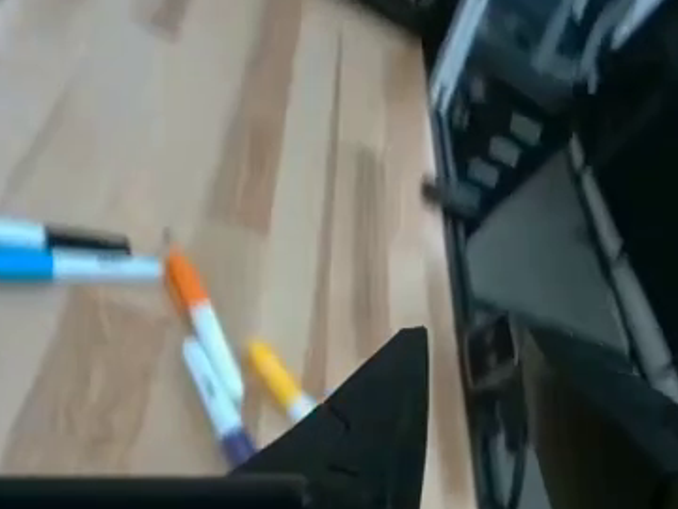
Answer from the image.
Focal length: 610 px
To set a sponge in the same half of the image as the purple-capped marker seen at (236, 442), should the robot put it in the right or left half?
left

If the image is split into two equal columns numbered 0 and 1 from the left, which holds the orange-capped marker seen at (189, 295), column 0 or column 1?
column 0

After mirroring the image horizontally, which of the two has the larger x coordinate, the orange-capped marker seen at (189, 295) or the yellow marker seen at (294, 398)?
the orange-capped marker

